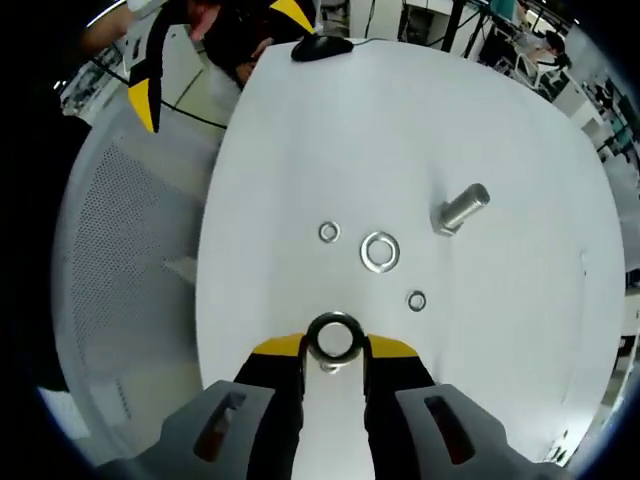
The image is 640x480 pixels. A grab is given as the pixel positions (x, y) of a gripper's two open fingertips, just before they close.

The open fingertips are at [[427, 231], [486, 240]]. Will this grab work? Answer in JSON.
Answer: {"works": false, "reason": "slips"}

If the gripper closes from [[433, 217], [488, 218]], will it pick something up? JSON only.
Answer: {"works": true}

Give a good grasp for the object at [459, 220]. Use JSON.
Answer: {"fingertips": [[446, 189], [473, 231]]}

